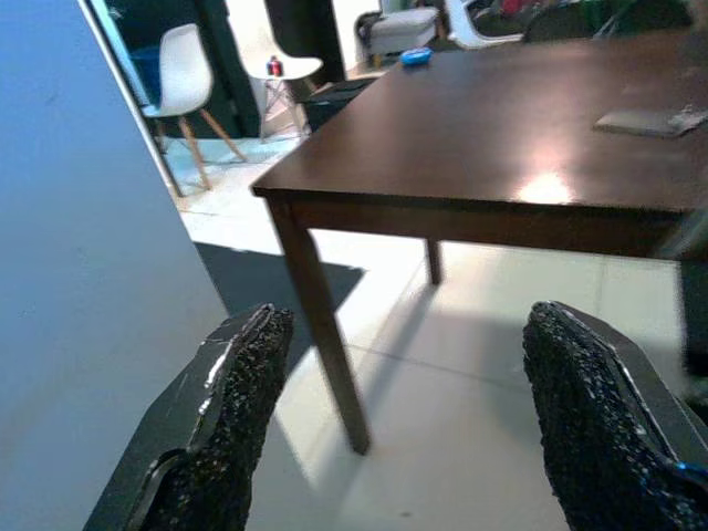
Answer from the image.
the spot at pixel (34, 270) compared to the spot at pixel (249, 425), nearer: The spot at pixel (249, 425).
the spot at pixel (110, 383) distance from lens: 28cm.
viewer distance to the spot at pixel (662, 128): 53cm.
